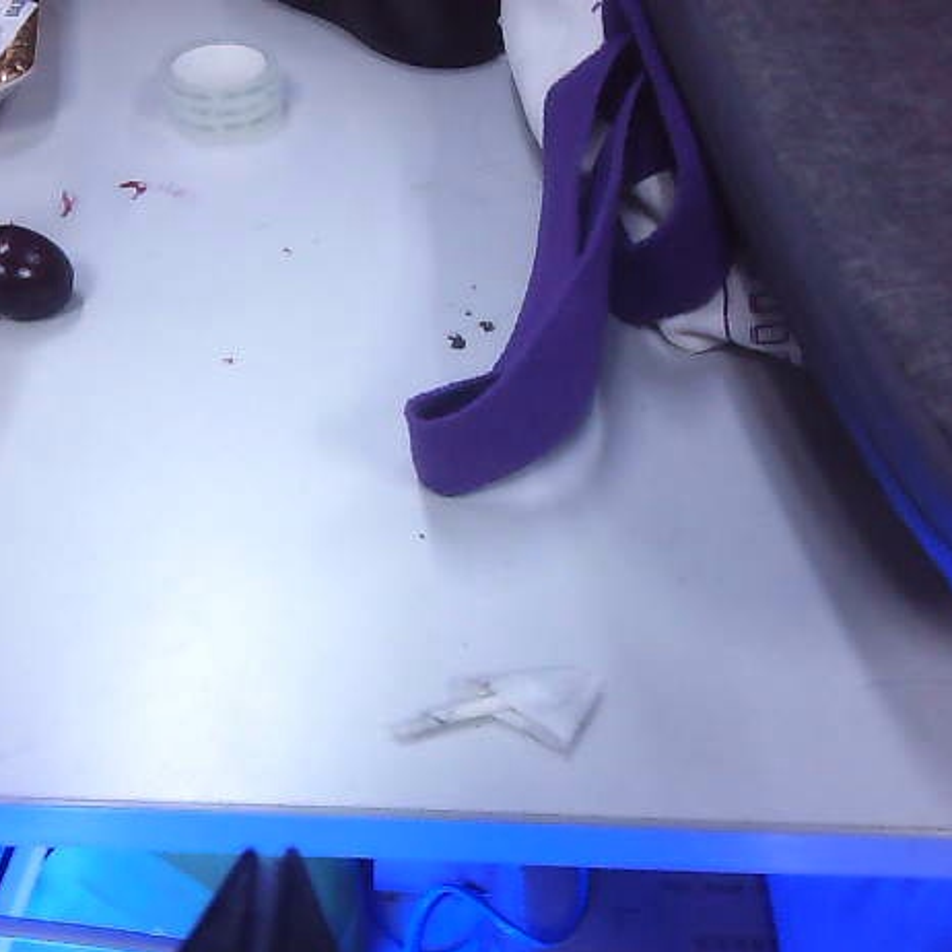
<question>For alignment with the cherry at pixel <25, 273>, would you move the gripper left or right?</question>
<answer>Left</answer>
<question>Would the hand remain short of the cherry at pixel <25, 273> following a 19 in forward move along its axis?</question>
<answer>Nope</answer>
